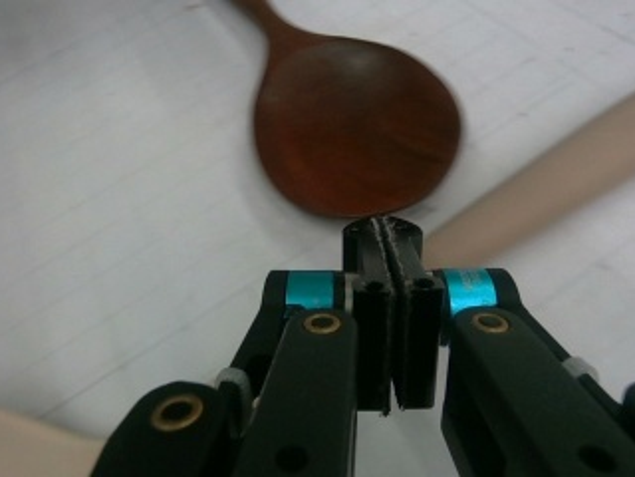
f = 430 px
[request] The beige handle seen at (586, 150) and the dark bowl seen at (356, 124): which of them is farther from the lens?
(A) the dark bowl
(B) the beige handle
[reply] (A) the dark bowl
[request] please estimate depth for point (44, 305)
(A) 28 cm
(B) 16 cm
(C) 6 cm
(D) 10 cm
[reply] (B) 16 cm
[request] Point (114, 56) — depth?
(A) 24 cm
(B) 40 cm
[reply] (A) 24 cm
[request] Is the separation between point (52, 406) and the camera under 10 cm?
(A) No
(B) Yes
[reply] (A) No
